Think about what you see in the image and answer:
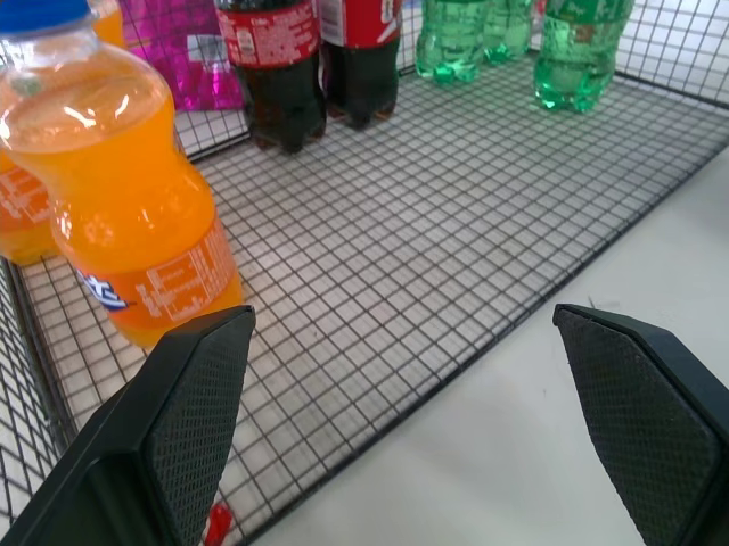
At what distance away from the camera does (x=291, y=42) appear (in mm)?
276

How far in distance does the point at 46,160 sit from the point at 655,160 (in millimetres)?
357

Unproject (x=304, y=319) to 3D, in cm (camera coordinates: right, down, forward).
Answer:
(-3.1, 2.4, 24.0)

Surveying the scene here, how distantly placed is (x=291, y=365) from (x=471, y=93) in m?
0.307

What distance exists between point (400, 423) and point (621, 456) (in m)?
0.126

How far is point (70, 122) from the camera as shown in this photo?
138mm

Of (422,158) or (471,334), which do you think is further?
(422,158)

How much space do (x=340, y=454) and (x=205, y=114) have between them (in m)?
0.317

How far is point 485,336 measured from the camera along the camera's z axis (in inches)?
8.86

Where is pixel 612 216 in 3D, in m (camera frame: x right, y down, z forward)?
(0.156, -0.036, 0.280)

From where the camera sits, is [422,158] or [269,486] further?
[422,158]

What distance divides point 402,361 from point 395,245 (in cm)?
8.2

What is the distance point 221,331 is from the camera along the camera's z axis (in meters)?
0.085

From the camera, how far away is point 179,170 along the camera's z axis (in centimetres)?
17.7

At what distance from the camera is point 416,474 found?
18.1cm

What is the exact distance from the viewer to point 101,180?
15.2cm

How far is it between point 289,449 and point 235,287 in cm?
8.0

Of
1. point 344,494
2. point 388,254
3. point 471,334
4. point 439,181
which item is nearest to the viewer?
point 344,494

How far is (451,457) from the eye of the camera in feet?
0.605

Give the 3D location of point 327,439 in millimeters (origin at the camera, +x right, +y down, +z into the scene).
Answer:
(-15, 71, 194)

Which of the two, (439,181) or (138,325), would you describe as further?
(439,181)

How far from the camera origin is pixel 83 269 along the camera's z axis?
170mm

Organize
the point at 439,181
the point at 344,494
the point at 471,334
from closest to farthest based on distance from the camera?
the point at 344,494 → the point at 471,334 → the point at 439,181
